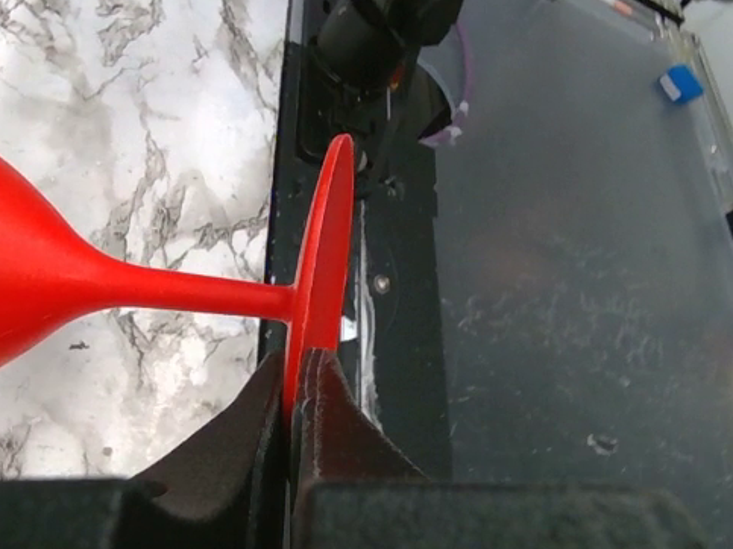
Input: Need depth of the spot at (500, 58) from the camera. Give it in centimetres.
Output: 63.2 cm
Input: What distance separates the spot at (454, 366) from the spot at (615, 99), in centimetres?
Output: 43.0 cm
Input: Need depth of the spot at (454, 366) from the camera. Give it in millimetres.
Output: 431 mm
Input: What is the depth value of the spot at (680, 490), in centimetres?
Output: 49.4 cm
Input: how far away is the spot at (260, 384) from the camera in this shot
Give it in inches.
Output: 4.6 in
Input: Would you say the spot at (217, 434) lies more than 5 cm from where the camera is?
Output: yes
